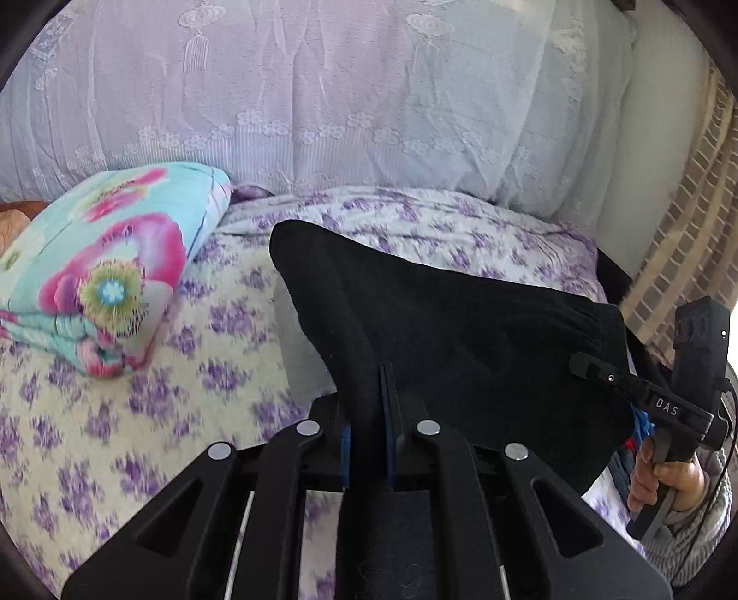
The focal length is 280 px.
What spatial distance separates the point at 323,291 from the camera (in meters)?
0.138

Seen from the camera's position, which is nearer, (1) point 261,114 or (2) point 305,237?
(2) point 305,237

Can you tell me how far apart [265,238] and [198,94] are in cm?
34.1

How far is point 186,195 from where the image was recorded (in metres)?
0.373

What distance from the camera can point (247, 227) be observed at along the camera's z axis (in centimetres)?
48.8

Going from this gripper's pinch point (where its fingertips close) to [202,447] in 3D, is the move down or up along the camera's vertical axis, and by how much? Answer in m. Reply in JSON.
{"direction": "down", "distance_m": 0.109}

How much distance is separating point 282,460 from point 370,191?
0.541 m

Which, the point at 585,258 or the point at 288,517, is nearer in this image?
the point at 288,517

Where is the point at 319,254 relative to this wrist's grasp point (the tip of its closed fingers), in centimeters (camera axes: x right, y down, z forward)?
(-2.7, -6.3, 2.8)

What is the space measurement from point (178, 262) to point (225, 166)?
0.913 ft

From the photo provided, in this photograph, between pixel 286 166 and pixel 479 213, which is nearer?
pixel 286 166

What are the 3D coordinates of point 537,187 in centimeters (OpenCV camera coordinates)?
(42.8, -29.1, 57.6)

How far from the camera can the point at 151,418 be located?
0.708ft

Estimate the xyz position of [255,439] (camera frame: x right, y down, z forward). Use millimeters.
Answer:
(-114, 139, 251)

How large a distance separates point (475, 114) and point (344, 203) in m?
0.332

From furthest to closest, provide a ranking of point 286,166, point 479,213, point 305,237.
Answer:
1. point 479,213
2. point 286,166
3. point 305,237

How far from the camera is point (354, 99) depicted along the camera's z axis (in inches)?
17.33

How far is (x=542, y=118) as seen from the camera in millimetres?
458

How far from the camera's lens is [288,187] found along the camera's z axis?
55.3cm

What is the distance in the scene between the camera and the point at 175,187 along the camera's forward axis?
1.195ft

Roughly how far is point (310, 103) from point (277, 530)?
0.591 m

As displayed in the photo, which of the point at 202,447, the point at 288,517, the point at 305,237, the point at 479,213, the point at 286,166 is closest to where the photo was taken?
the point at 288,517

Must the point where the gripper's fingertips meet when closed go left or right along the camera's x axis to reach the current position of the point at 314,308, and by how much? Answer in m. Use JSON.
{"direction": "left", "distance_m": 0.024}

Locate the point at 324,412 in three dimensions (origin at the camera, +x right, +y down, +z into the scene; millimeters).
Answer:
(-14, 36, 89)

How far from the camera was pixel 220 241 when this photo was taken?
463 millimetres

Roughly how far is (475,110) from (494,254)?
30.7 cm

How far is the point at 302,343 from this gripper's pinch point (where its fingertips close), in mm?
193
